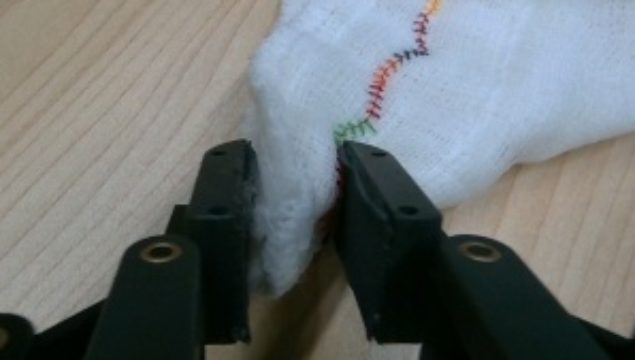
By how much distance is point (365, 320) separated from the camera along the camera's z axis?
85mm

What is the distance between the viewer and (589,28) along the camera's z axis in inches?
5.15

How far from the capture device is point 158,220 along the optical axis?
4.15 inches

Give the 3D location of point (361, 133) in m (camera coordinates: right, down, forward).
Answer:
(0.009, -0.010, 0.106)

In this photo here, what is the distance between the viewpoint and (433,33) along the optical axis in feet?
0.407

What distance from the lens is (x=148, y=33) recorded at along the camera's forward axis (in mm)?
127

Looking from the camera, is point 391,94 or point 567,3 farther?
point 567,3

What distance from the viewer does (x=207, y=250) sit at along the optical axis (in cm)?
7.4

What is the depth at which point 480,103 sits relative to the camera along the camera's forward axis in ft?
0.371

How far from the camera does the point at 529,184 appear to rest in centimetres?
12.4

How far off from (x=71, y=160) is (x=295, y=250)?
6.2 centimetres

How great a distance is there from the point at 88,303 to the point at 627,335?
0.121m

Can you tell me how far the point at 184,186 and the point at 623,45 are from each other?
0.122 meters

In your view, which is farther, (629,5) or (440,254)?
(629,5)

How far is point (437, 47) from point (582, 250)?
0.199 feet

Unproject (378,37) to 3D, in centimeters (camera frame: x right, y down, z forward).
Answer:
(1.5, -3.6, 12.1)

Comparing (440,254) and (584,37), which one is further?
(584,37)

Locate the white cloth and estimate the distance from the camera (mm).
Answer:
(495,67), 119 mm
